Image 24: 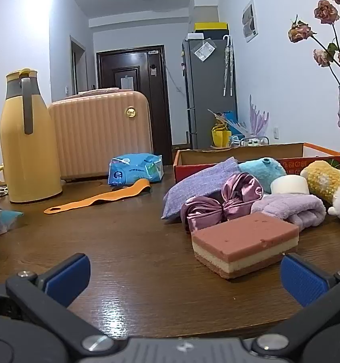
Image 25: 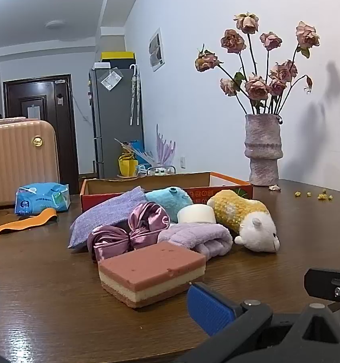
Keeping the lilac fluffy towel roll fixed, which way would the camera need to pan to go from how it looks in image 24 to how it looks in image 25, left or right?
right
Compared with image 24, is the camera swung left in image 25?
no
